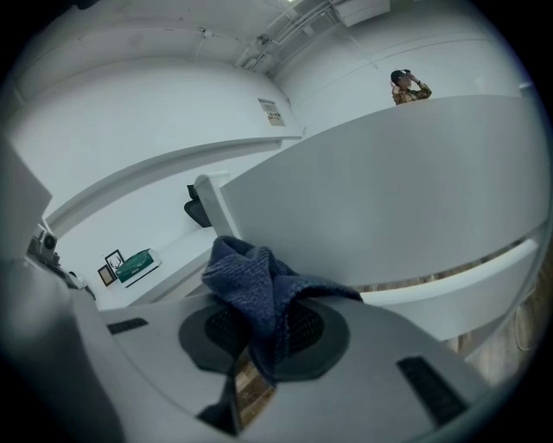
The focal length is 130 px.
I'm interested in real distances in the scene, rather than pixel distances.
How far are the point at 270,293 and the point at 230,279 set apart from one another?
0.026 metres

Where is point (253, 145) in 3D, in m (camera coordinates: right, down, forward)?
(-0.236, -1.058, 1.680)

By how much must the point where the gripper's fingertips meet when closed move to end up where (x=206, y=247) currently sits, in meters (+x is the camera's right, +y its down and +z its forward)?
(-0.156, 0.015, 0.207)

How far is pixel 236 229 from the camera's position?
10.2 cm

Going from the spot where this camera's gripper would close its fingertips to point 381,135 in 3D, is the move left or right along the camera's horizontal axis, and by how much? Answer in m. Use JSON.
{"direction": "right", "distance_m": 0.080}

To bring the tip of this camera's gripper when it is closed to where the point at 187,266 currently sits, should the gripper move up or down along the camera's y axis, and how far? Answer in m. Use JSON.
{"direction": "down", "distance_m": 0.051}

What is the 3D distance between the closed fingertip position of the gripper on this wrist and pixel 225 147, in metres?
1.685

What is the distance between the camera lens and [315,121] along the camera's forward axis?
2.015 meters

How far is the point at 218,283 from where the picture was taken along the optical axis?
2.89 inches

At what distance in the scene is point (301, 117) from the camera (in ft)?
6.969

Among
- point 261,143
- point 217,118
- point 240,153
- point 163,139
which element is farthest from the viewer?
point 261,143

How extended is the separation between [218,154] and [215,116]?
447mm

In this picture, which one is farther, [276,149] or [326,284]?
[276,149]

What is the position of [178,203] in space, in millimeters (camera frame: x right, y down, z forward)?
(-844, -161, 1054)

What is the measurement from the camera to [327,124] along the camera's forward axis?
1.924 m

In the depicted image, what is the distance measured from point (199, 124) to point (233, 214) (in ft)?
5.041

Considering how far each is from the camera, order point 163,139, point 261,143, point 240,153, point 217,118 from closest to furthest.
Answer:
1. point 163,139
2. point 217,118
3. point 240,153
4. point 261,143

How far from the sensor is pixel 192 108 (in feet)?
3.255

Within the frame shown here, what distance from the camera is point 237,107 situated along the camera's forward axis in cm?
136.5

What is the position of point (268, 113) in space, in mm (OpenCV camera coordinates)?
(-34, -1724, 1754)

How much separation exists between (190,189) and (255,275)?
109.7 cm

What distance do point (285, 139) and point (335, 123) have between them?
0.945 m

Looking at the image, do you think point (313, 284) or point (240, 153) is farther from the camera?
point (240, 153)

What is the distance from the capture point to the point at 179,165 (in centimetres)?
106.6

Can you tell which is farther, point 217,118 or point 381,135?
point 217,118

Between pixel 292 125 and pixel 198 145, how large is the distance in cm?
188.4

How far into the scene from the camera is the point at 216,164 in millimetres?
1326
